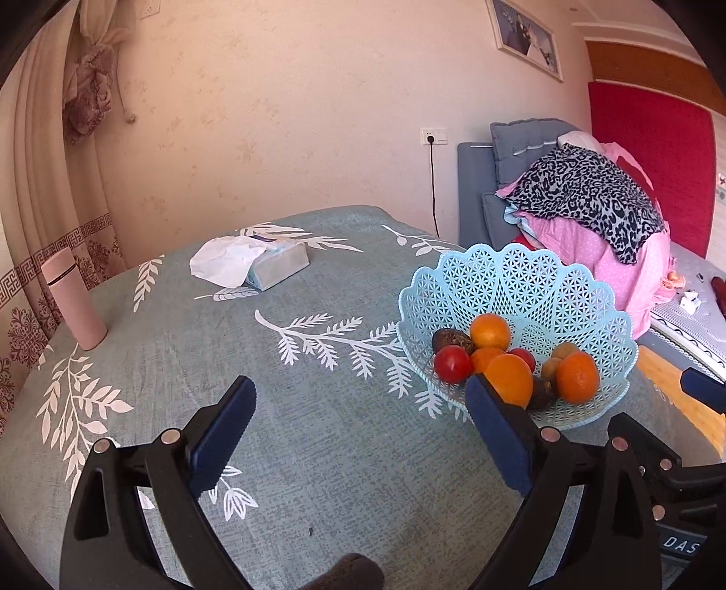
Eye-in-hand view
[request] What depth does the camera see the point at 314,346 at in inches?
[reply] Roughly 10.7 inches from the viewpoint.
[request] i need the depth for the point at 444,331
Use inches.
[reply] 9.0 inches from the camera.
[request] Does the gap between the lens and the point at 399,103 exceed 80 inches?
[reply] no
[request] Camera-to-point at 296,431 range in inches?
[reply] Somewhere near 7.6 inches.
